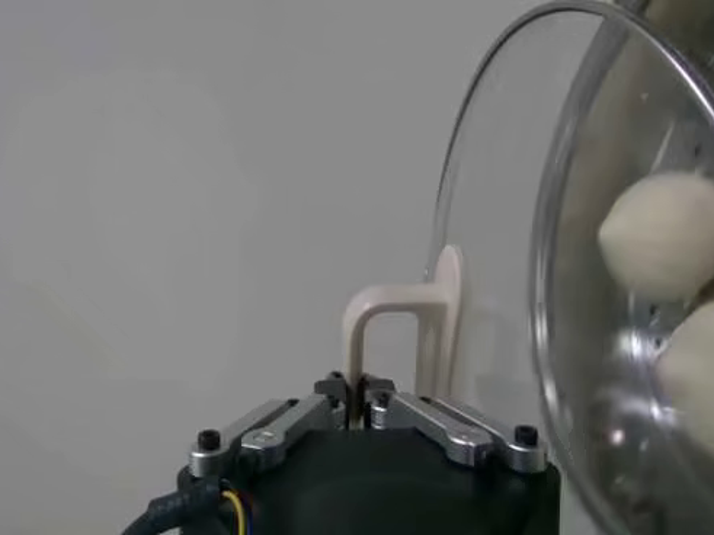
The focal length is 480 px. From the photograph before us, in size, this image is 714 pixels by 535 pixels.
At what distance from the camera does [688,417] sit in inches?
9.19

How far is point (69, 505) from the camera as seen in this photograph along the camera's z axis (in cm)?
56.5

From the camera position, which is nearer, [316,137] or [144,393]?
[316,137]

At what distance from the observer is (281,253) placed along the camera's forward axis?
0.52 meters

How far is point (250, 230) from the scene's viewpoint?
0.52 meters

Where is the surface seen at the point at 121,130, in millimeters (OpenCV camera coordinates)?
(-255, -148, 500)

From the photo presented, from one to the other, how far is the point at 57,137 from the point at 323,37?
1.009 ft

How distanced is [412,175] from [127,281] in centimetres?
33.8

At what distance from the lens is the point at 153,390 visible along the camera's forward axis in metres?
0.55

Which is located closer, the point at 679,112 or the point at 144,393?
the point at 679,112

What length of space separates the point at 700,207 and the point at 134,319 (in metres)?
0.52

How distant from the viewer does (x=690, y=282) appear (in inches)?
10.96

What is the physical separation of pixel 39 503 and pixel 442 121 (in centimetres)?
66.1

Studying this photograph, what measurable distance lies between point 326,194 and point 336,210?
2.0 centimetres

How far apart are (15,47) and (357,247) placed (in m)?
0.42

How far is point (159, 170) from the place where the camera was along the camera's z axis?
0.51 meters

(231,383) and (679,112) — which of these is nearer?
(679,112)

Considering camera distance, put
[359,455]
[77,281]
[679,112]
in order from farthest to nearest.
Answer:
[77,281] > [679,112] > [359,455]

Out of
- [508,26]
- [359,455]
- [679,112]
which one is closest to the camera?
[359,455]

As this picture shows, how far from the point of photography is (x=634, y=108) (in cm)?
32.8

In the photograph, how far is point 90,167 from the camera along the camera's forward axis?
1.660 ft

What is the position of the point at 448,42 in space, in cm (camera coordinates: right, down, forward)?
(9.2, -22.7, 49.0)

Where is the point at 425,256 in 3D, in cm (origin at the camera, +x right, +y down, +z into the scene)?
(7.3, -1.2, 52.7)
